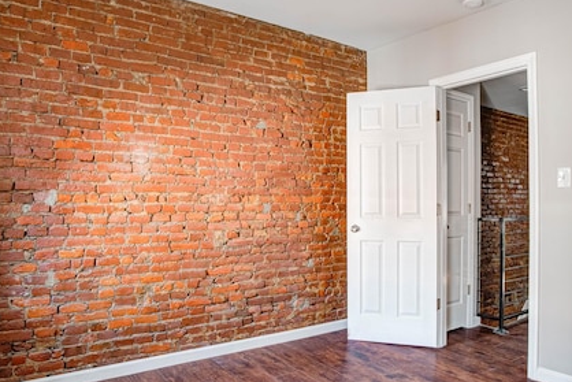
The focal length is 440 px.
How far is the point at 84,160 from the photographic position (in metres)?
2.88

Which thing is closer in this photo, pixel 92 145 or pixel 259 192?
pixel 92 145

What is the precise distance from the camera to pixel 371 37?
12.9 feet

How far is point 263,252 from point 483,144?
2974 mm

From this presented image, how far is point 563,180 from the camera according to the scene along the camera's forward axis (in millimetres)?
2773

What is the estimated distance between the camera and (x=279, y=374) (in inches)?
118

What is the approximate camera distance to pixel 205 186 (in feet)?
11.0

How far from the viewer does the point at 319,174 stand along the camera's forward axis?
3971mm

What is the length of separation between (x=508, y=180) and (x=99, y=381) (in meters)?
4.84

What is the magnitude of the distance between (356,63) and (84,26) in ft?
7.80

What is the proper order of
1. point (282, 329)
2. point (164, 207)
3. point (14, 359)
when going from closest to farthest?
1. point (14, 359)
2. point (164, 207)
3. point (282, 329)

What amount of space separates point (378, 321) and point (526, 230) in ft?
9.94

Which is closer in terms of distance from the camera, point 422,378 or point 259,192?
point 422,378

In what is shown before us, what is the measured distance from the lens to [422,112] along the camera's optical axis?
3.60 m

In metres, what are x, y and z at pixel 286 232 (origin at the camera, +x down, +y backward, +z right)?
(0.35, -3.75, 0.01)

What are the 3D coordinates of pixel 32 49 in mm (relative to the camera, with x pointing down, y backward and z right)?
(-849, -2763, -1526)

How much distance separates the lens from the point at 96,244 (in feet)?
9.55

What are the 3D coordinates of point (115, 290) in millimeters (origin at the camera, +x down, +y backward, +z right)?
(660, -2978, -1119)

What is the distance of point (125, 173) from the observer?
3.01 m

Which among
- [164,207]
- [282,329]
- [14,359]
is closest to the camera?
[14,359]

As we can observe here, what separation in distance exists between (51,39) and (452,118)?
3.22 m

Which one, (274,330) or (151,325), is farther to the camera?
(274,330)

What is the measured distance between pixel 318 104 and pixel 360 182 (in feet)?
2.63
